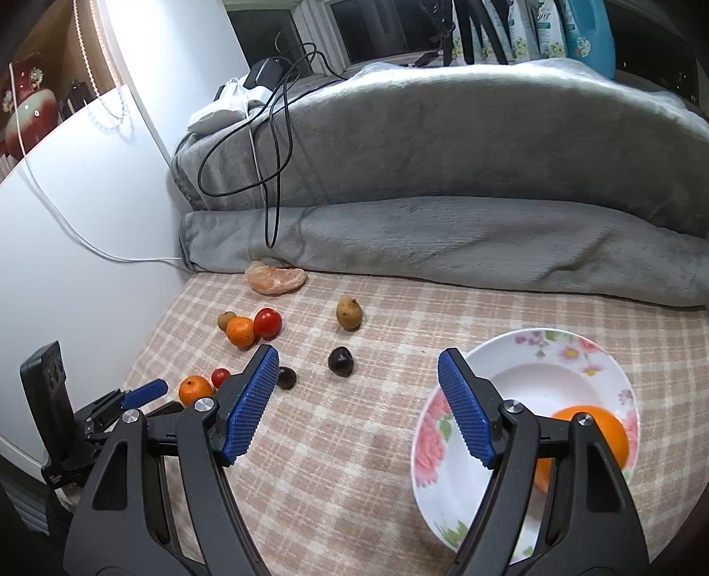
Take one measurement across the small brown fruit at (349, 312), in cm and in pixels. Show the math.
Real size ~ 3.3 cm
Opposite edges: (349, 297), (349, 330)
Apparent size = 330 - 297 = 33 px
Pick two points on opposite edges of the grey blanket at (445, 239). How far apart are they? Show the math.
Real size ~ 8.7 cm
Opposite edges: (443, 282), (449, 196)
Apparent size = sqrt((449 - 443)**2 + (282 - 196)**2) = 86 px
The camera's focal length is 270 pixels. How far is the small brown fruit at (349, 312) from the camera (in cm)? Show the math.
Depth = focal length * real size / apparent size = 270 * 3.3 / 33 = 27.0 cm
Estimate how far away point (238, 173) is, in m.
0.35
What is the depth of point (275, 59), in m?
0.33
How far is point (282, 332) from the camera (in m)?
0.30
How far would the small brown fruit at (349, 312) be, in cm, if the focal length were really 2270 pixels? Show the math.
Depth = focal length * real size / apparent size = 2270 * 3.3 / 33 = 227.0 cm
